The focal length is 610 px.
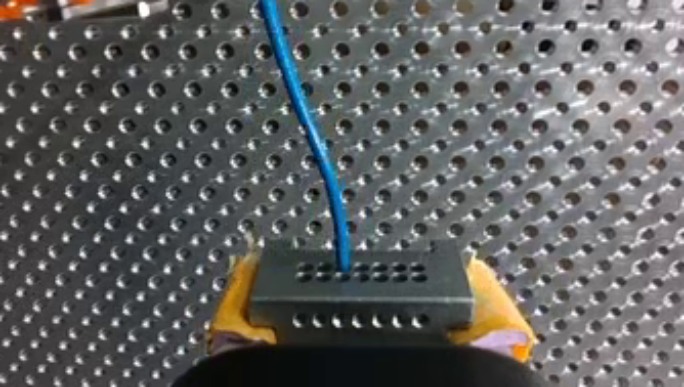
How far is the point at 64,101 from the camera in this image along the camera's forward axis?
1.116 feet

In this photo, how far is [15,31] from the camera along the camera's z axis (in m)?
0.328

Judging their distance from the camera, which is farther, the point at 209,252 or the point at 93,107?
the point at 209,252

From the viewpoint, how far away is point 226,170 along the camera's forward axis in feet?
1.131

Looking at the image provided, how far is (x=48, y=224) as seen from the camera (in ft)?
1.231

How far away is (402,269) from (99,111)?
27.1 centimetres

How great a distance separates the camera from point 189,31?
0.316 meters

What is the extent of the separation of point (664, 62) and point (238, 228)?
23.9cm

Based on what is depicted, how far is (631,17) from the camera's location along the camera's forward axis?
288 mm

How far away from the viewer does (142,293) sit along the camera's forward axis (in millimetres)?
386

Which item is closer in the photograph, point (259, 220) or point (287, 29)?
point (287, 29)

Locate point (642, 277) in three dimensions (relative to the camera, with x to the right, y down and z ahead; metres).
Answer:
(0.166, 0.046, 0.340)

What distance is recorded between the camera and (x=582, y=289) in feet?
1.139

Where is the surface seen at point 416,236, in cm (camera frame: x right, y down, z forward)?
(4.2, 2.4, 34.7)

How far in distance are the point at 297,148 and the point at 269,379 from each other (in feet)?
0.864

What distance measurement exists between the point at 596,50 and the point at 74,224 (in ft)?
0.998

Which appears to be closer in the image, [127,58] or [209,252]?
[127,58]

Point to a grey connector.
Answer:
(361, 287)
